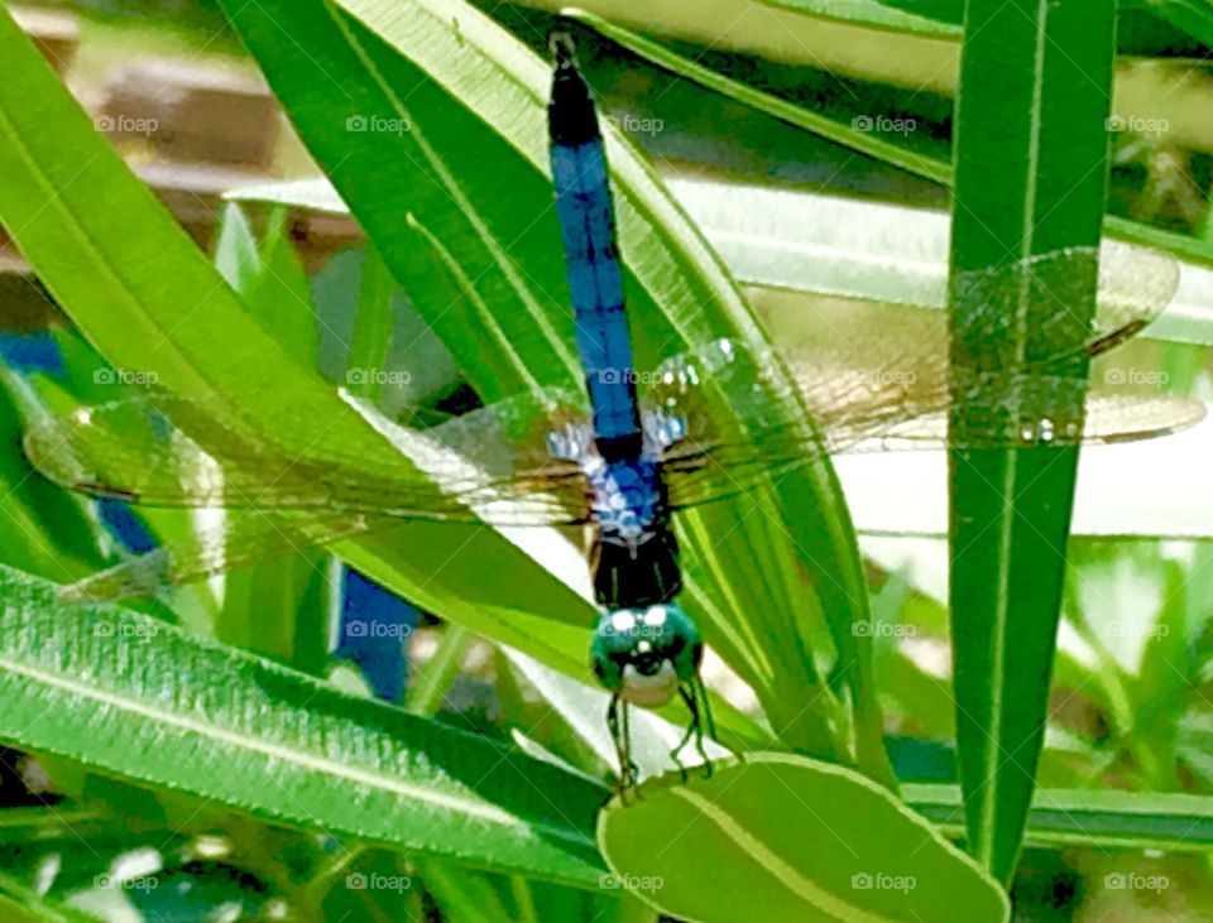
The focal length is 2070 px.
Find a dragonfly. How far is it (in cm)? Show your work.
Position in the image: (617, 431)
Edges: (60, 484), (1200, 404)
Size in the image = √((1200 − 60)² + (484 − 404)²) = 1143 px
True size ≈ 6.3 cm
Distance = focal length × true size / size in the image = 2070 × 6.3 / 1143 = 11.4 cm
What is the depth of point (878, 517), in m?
0.132
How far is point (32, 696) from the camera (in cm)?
10.7
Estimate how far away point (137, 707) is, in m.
0.109
